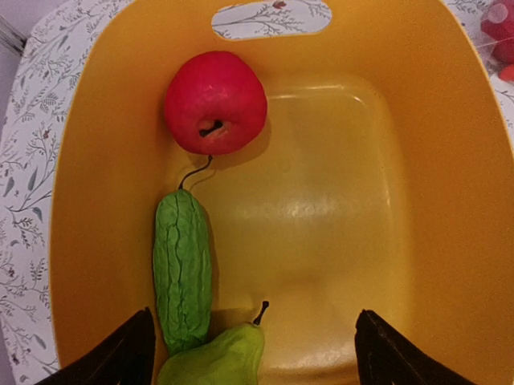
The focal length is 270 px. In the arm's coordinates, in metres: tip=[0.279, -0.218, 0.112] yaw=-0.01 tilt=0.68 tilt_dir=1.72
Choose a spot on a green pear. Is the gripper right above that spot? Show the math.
Green pear: pixel (217, 357)
Where the gripper would land: (273, 290)
Error right in the image ≈ -0.032 m
Error up in the image ≈ -0.039 m
Image right, in the arm's axes = (cos(yaw), sin(yaw)) = (cos(-0.01), sin(-0.01)) = (1.000, -0.010)
Image up, in the arm's axes = (-sin(yaw), cos(yaw)) = (0.010, 1.000)
Move = error right * image right + error up * image up = -0.032 * (1.000, -0.010) + (-0.039) * (0.010, 1.000) = (-0.032, -0.039) m
Target = tip + move = (0.279, -0.218) + (-0.032, -0.039) = (0.247, -0.257) m
Distance to move = sqrt((-0.032)^2 + (-0.039)^2) = 0.050 m
Lined up (within 0.02 m)? 0.050 >= 0.02, so no
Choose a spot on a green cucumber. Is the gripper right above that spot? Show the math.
Green cucumber: pixel (183, 269)
Where the gripper would land: (273, 290)
Error right in the image ≈ -0.055 m
Error up in the image ≈ 0.017 m
Image right, in the arm's axes = (cos(yaw), sin(yaw)) = (cos(-0.01), sin(-0.01)) = (1.000, -0.010)
Image up, in the arm's axes = (-sin(yaw), cos(yaw)) = (0.010, 1.000)
Move = error right * image right + error up * image up = -0.055 * (1.000, -0.010) + 0.017 * (0.010, 1.000) = (-0.055, 0.018) m
Target = tip + move = (0.279, -0.218) + (-0.055, 0.018) = (0.224, -0.200) m
Distance to move = sqrt((-0.055)^2 + 0.018^2) = 0.058 m
Lined up (within 0.02 m)? 0.058 >= 0.02, so no
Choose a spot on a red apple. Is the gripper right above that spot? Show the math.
Red apple: pixel (215, 102)
Where the gripper would land: (273, 290)
Error right in the image ≈ -0.029 m
Error up in the image ≈ 0.117 m
Image right, in the arm's axes = (cos(yaw), sin(yaw)) = (cos(-0.01), sin(-0.01)) = (1.000, -0.010)
Image up, in the arm's axes = (-sin(yaw), cos(yaw)) = (0.010, 1.000)
Move = error right * image right + error up * image up = -0.029 * (1.000, -0.010) + 0.117 * (0.010, 1.000) = (-0.028, 0.117) m
Target = tip + move = (0.279, -0.218) + (-0.028, 0.117) = (0.251, -0.101) m
Distance to move = sqrt((-0.028)^2 + 0.117^2) = 0.120 m
Lined up (within 0.02 m)? 0.120 >= 0.02, so no
